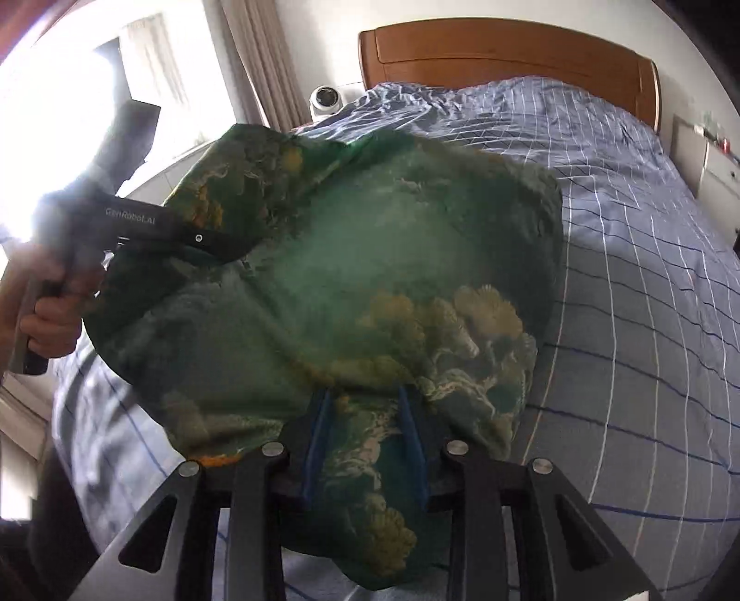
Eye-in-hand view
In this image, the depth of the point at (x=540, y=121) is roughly 72.6 centimeters.
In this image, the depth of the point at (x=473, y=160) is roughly 17.9 centimeters.
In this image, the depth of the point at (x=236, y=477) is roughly 6.0 centimeters.
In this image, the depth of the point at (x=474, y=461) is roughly 6.7 centimeters.
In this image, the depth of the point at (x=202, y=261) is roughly 14.6 centimeters.
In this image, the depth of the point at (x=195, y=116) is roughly 169.0 centimeters.
